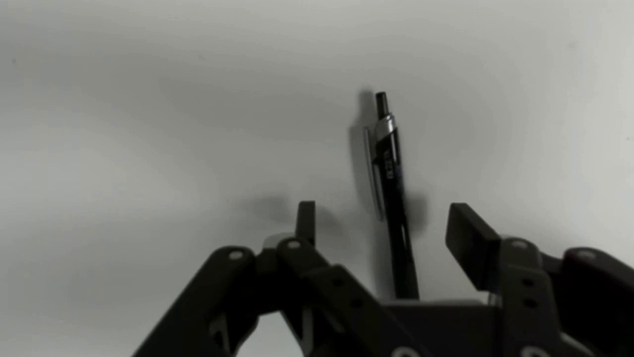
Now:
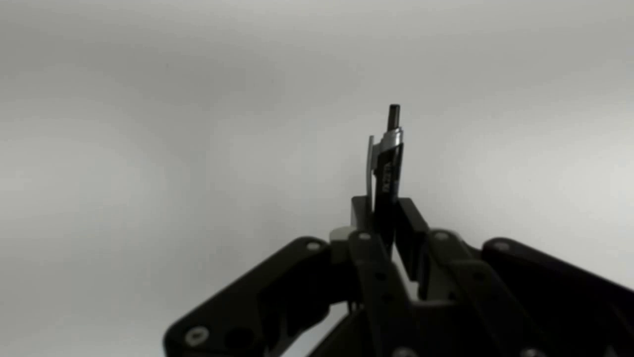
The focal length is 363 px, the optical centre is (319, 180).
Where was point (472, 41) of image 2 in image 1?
out of view
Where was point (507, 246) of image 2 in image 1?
on the gripper
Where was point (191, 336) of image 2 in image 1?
on the gripper
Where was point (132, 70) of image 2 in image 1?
out of view
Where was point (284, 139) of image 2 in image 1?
[245, 150]
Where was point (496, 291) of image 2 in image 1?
on the gripper
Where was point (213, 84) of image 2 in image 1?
[106, 82]
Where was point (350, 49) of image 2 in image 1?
out of view
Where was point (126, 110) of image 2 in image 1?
out of view
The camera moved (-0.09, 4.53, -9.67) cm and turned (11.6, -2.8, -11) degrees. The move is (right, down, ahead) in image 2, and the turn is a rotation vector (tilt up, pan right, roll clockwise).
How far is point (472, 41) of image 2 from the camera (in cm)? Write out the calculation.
Same point in image 1: out of view, so can't triangulate
Depth ~ 25.2 cm
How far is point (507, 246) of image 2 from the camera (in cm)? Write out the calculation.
Same point in image 1: it moves with the camera, so can't triangulate
Depth ~ 11.9 cm
